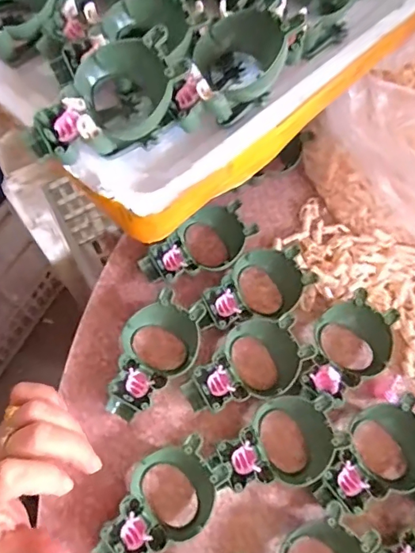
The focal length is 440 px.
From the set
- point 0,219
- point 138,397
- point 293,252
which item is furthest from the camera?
point 0,219

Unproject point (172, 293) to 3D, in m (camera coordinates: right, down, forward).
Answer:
(-0.029, 0.014, 0.356)

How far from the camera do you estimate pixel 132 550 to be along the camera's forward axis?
0.30 m

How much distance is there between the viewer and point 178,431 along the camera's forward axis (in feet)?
1.13

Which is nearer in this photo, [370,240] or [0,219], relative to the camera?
[370,240]

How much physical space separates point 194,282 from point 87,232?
31.6 centimetres

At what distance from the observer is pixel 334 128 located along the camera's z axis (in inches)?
15.94

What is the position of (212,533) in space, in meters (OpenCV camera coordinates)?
(0.003, 0.186, 0.319)

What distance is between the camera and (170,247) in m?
0.38

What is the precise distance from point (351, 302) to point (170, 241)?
0.525ft

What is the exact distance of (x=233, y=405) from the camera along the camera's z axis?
0.35 metres

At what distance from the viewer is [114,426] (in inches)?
13.48

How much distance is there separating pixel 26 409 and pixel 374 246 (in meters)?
0.31

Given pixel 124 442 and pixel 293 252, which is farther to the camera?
pixel 293 252

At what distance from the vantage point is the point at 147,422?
345 millimetres

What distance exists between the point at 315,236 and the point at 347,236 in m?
0.03

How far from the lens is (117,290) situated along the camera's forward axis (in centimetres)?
38.3

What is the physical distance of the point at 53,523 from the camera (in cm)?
31.7

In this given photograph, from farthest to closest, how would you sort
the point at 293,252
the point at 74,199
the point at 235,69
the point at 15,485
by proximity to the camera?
the point at 74,199 > the point at 293,252 > the point at 235,69 > the point at 15,485

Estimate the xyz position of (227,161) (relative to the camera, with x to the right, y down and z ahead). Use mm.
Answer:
(12, -70, 266)

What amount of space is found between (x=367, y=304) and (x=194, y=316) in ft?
0.46

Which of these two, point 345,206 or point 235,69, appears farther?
point 345,206

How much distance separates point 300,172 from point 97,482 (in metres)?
0.33
